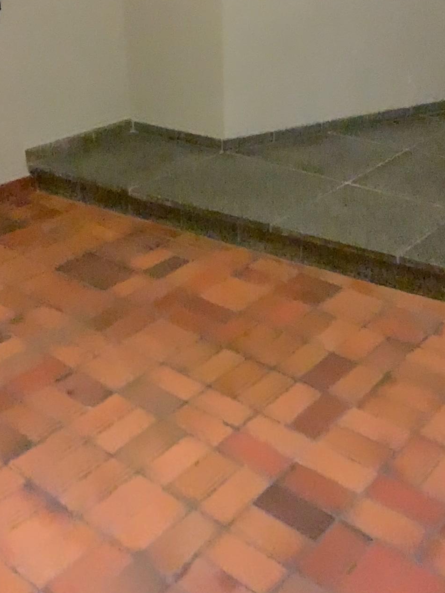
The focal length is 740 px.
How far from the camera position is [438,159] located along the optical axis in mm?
3634

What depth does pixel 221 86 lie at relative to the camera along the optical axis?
370cm

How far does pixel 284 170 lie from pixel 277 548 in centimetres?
215

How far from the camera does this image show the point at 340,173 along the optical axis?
351 centimetres

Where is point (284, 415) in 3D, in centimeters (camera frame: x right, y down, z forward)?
(19, 36, 223)

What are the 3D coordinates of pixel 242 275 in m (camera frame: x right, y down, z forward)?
(0.08, -0.08, 2.95)

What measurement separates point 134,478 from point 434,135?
2754mm

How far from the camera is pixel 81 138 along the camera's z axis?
3898 mm

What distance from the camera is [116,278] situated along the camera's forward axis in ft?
9.67

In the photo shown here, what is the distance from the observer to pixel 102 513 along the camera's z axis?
189 centimetres

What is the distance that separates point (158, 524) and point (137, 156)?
7.54 ft

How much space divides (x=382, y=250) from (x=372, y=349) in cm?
49

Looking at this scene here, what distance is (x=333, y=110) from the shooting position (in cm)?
405

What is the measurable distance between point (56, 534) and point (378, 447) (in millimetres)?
896

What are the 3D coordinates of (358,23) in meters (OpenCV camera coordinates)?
(0.71, -1.43, 3.87)

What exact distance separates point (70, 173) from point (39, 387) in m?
1.62

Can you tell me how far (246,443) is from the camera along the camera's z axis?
6.95ft

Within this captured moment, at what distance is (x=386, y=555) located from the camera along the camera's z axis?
1759mm
